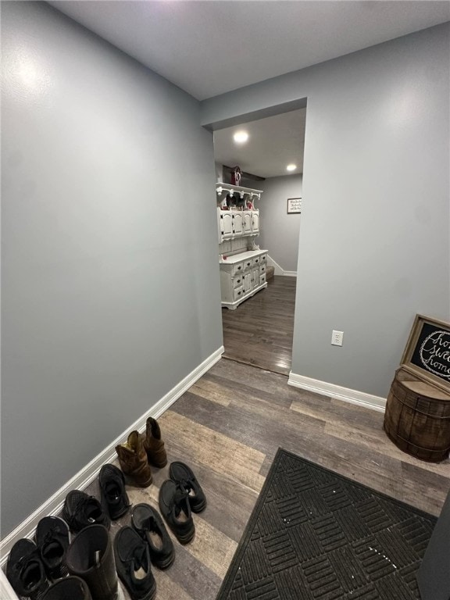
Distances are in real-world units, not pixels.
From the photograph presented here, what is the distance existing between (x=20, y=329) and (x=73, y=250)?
421 mm

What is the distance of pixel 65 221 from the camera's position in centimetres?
112

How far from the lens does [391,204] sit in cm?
146

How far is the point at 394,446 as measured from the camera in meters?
1.52

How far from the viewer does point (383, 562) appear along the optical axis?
3.31 feet

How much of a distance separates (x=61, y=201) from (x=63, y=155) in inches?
8.1

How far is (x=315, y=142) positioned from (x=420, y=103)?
0.55m

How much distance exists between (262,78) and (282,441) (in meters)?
2.43

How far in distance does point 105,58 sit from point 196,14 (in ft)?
1.65

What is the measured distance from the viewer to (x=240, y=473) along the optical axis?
1383mm

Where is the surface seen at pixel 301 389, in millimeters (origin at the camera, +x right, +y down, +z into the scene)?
(663, 778, 2059)

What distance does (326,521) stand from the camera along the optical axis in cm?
115

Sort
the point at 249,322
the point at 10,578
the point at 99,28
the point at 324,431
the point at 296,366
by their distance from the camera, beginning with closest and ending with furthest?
the point at 10,578
the point at 99,28
the point at 324,431
the point at 296,366
the point at 249,322

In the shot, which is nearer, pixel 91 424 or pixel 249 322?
pixel 91 424

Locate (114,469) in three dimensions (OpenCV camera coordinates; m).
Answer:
(-0.62, 0.96, 1.34)

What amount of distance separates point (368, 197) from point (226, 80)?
1214 mm

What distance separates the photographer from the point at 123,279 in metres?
1.43

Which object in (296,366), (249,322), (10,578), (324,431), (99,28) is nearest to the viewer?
(10,578)

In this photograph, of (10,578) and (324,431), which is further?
(324,431)

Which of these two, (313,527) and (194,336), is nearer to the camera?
(313,527)

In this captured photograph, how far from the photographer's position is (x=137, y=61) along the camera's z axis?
1.36 meters

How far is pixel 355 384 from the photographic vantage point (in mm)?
1854

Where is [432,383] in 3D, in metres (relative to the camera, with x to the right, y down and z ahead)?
(1.23, 0.49, 1.40)
